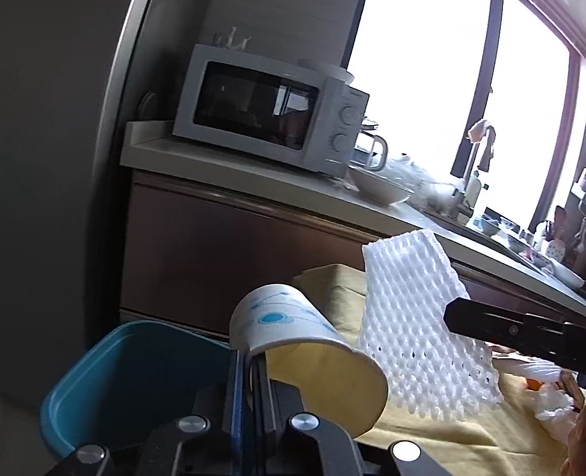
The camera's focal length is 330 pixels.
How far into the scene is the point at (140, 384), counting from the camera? Relative to the camera, the point at (140, 384) sits at a depth of 32.2 cm.
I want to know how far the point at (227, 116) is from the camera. The estimated depth of the point at (227, 116) from the camera is 74.2 cm.
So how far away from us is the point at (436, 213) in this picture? Seen from the camera, the point at (436, 213) lies at a depth of 118.9 cm.
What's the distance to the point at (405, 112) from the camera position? The distance between the lens and the point at (405, 112) is 126.4 cm.
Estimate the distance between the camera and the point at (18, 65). Looking through the camera, the point at (18, 65) is about 36.4 cm away.
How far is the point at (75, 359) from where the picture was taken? The z-distance from the camera to the point at (75, 359) is 58.0 cm.
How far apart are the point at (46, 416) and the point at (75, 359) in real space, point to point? The distance from the point at (46, 416) to the point at (75, 359) is 52.9 cm.
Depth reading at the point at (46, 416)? Measured from the camera, the point at (46, 416) is 16.7 cm away.
